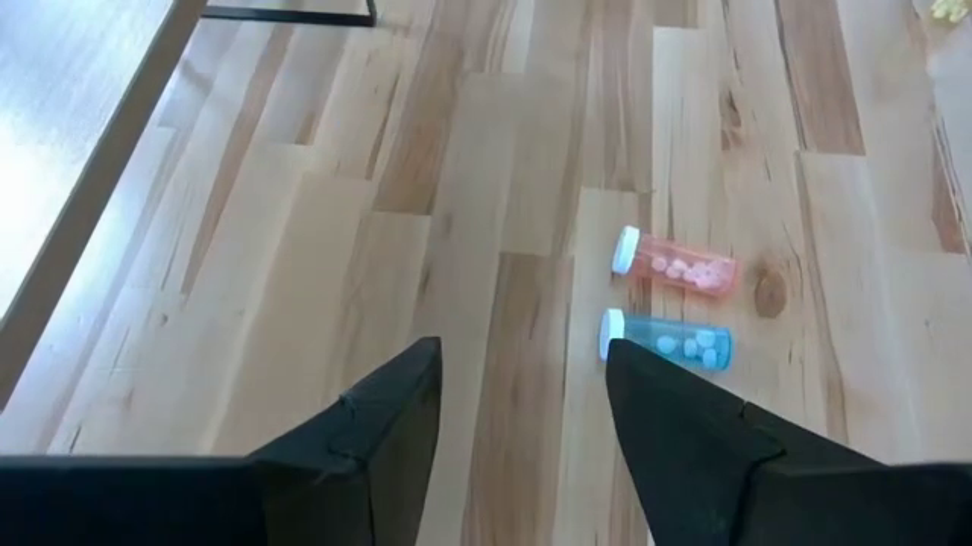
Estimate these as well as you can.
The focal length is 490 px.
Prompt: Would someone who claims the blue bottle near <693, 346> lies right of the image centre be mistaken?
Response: no

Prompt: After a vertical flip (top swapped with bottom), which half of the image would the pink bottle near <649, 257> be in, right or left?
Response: right

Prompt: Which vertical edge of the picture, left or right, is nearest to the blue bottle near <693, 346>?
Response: right

